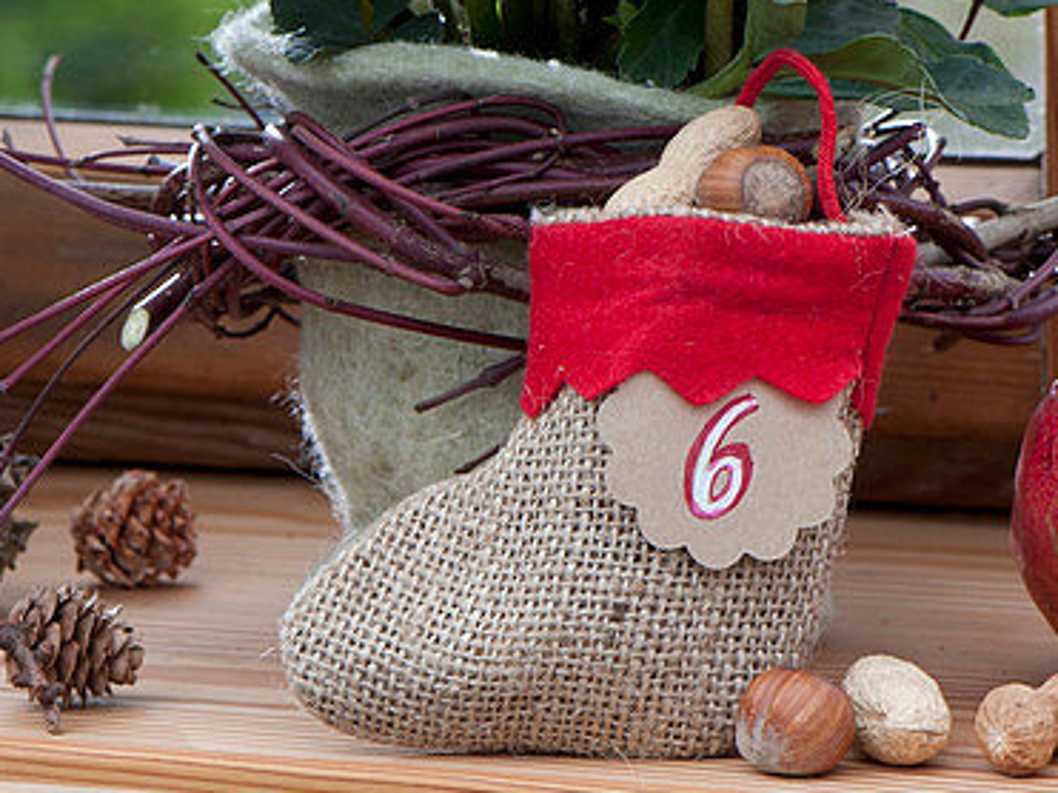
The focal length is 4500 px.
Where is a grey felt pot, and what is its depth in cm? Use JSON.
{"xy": [380, 360], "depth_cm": 92.6}
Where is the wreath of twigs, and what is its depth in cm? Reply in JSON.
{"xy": [403, 226], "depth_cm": 89.1}
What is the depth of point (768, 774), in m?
0.877
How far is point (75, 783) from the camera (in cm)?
90.0
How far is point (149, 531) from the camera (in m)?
1.031
